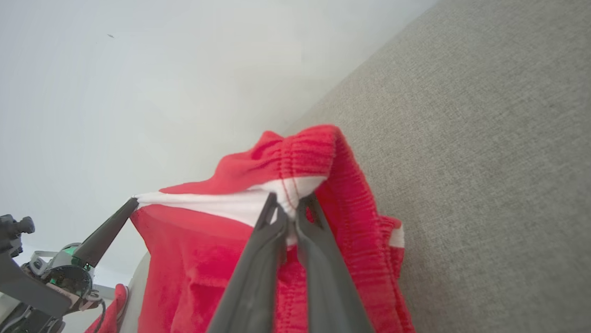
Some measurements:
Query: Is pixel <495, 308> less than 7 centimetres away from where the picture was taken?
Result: no
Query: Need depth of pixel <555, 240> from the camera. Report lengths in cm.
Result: 9.1 centimetres
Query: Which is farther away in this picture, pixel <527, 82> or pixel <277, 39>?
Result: pixel <277, 39>
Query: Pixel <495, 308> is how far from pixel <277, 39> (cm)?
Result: 39.4 centimetres
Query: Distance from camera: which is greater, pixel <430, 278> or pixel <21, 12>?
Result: pixel <21, 12>
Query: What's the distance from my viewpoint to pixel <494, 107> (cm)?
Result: 13.0 centimetres
